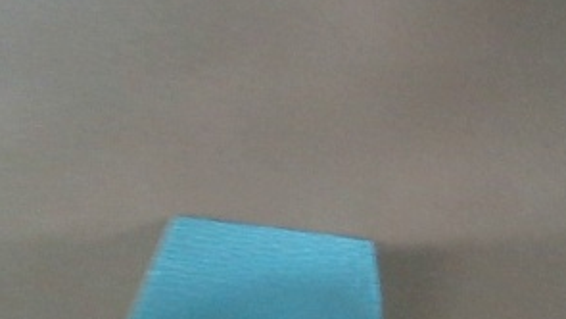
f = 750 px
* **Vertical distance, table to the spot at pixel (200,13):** 0.0 cm.
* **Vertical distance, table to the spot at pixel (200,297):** 4.0 cm.
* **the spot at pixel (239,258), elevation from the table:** 1.9 cm.
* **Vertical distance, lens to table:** 19.5 cm.
